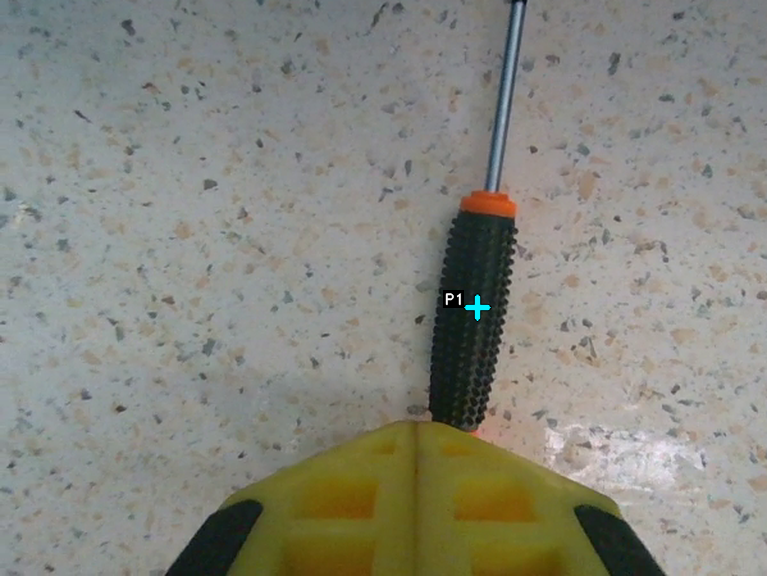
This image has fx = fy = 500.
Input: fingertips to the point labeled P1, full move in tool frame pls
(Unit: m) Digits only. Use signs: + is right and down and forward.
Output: (+0.012, -0.021, +0.017)
